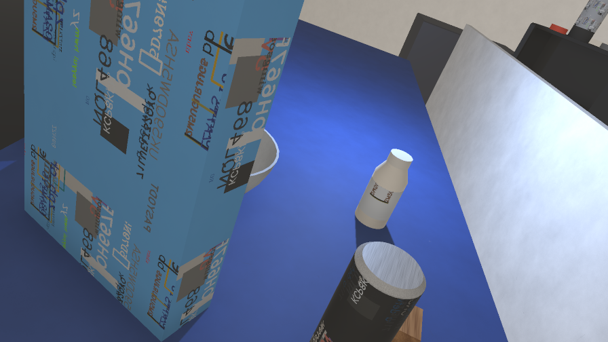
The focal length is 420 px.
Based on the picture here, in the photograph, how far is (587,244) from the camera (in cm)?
59.9

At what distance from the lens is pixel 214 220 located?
301mm

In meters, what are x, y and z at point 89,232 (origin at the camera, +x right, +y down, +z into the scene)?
(-0.177, 0.051, 0.349)

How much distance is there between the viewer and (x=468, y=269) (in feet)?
1.845

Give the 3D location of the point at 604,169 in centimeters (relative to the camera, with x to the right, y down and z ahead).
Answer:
(44.0, -0.1, 61.9)

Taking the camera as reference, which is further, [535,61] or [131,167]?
[535,61]

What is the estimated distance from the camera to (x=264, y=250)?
46.5cm

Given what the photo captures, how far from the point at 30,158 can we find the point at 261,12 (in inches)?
10.63

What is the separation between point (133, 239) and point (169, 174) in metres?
0.077

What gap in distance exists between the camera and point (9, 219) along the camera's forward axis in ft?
1.276

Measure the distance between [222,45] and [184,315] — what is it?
226mm

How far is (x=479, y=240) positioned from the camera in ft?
2.980

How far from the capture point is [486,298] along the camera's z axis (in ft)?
1.712

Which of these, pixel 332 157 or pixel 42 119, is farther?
pixel 332 157

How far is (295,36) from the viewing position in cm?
139.4

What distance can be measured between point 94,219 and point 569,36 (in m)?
1.753

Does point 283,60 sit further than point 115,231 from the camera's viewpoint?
No

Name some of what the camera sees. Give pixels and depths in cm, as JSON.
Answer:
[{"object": "bottle", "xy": [384, 190], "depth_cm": 54.3}]
